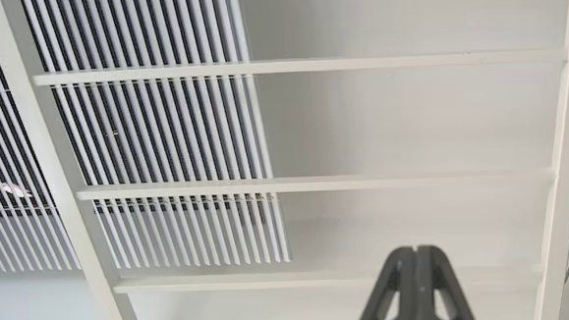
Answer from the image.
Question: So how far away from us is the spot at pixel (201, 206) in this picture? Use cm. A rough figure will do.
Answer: ~93 cm.

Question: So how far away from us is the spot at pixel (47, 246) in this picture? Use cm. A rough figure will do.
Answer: ~114 cm.

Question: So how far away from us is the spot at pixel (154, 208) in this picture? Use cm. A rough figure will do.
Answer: ~95 cm.

